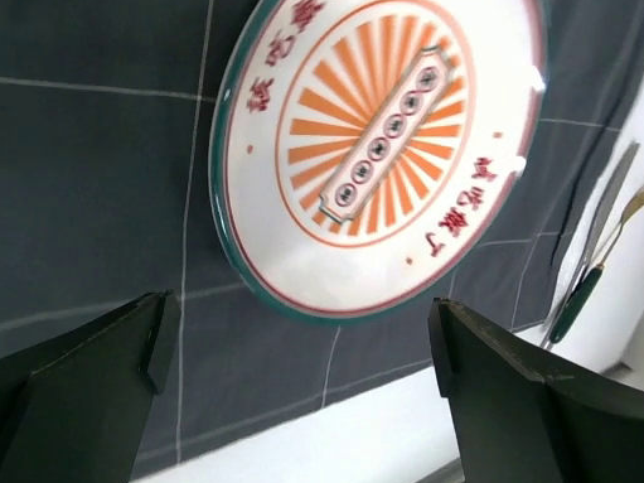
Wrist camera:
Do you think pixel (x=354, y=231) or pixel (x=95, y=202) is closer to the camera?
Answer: pixel (x=95, y=202)
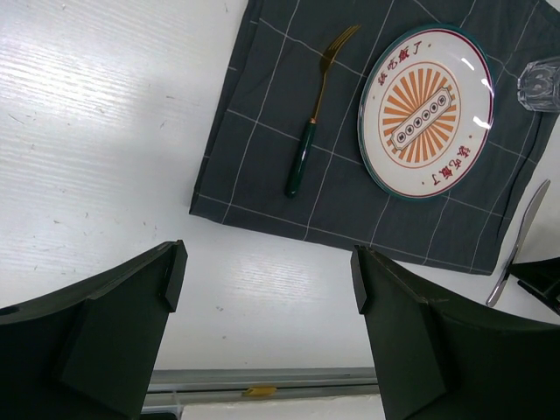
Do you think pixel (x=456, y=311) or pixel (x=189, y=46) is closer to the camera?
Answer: pixel (x=456, y=311)
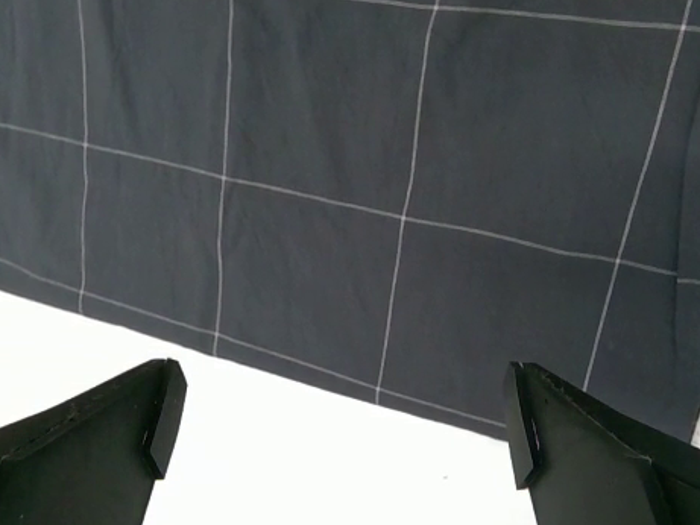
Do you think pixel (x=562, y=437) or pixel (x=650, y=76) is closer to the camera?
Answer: pixel (x=562, y=437)
